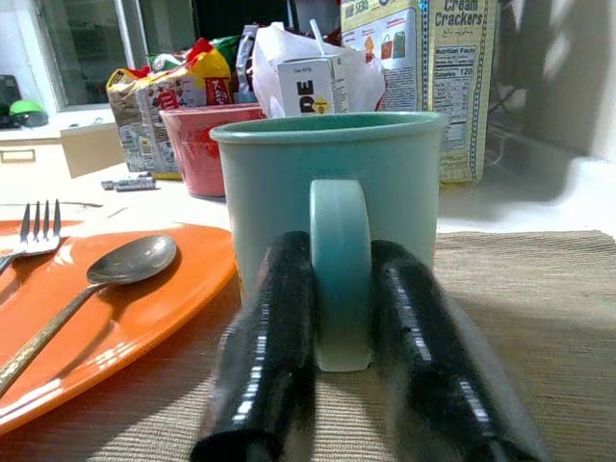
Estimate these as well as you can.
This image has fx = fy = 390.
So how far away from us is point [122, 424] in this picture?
0.115 meters
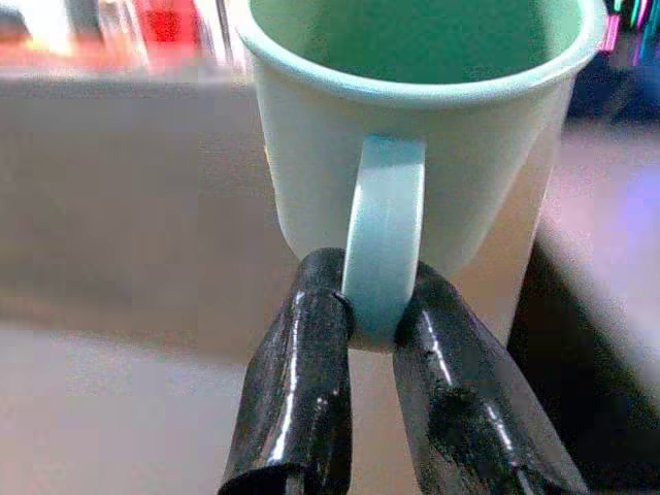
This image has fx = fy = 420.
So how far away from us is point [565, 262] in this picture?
0.202 meters
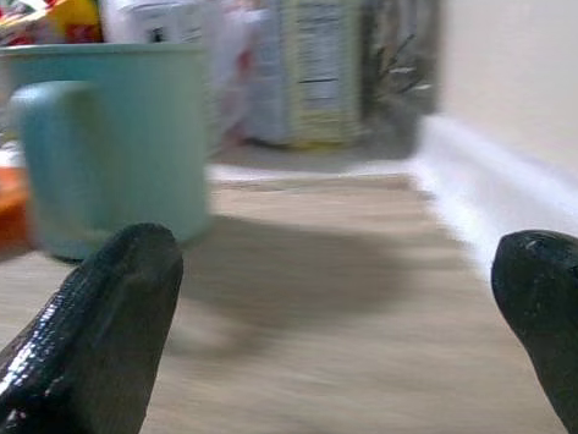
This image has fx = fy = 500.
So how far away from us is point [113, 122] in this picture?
0.173 meters
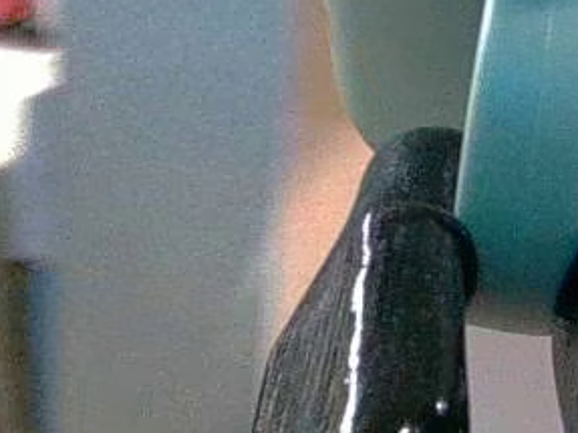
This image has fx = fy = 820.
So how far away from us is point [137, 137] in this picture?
0.320 meters
